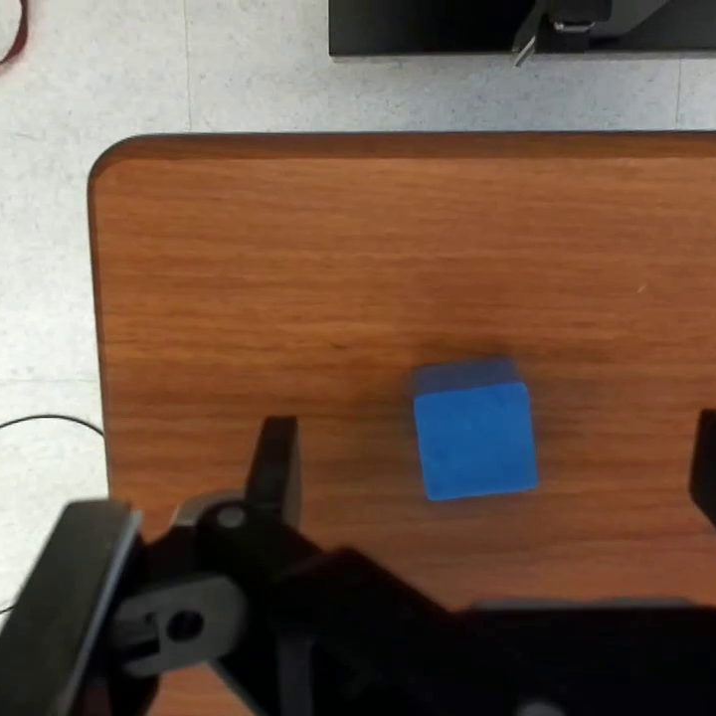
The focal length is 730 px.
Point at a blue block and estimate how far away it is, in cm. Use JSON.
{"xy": [475, 439], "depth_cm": 16.8}
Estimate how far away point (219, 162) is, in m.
0.212
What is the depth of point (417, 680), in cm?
7.5
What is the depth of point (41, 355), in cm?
103.5
